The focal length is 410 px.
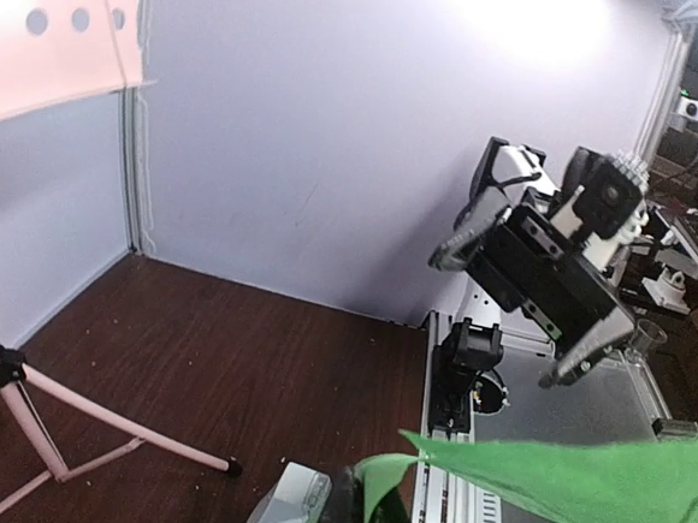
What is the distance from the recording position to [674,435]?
580 millimetres

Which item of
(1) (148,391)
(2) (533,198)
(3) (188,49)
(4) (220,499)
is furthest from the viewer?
(3) (188,49)

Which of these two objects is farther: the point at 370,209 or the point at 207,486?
the point at 370,209

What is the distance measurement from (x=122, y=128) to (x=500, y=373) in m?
0.94

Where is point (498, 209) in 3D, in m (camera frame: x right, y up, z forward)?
(0.099, 0.035, 0.255)

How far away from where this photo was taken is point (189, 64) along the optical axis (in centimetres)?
70.6

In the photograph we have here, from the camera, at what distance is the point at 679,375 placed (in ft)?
5.95

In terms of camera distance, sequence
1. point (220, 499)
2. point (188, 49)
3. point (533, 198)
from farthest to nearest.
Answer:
point (188, 49) → point (220, 499) → point (533, 198)

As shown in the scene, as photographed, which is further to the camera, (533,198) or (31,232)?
(31,232)

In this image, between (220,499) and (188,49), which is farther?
(188,49)

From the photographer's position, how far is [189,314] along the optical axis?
72.8 centimetres

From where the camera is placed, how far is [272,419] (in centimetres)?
56.1

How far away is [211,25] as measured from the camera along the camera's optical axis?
661 millimetres

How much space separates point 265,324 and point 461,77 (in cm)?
56.5

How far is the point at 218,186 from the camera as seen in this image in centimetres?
82.5

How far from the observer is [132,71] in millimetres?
300

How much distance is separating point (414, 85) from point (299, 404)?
1.832 ft

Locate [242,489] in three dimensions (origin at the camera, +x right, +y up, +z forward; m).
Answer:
(-0.139, -0.292, 0.453)

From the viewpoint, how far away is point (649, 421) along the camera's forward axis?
63.0cm

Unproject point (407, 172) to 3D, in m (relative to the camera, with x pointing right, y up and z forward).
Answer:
(0.106, 0.163, 0.726)

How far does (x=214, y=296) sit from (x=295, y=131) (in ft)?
1.18

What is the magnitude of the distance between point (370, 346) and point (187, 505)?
1.406ft

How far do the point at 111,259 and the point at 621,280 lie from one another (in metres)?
1.47
